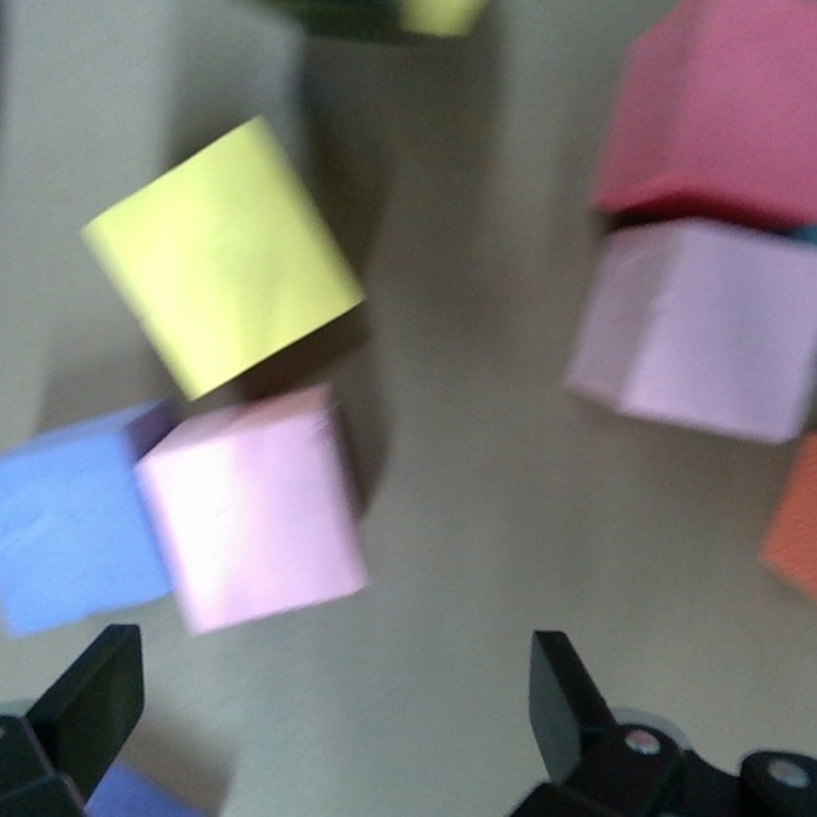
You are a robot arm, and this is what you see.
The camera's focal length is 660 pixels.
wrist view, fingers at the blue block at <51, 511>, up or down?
Up.
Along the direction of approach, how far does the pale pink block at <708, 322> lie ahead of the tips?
55 mm.
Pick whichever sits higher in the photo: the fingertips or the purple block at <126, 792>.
The fingertips.
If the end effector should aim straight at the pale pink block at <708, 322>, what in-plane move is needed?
116 mm to the right, 88 mm up.
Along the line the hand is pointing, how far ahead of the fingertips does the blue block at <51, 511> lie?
52 mm.
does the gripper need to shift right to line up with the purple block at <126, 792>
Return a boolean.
False
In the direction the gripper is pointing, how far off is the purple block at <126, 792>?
122 mm.
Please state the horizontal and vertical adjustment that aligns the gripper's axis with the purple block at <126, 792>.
105 mm to the left, 120 mm down.
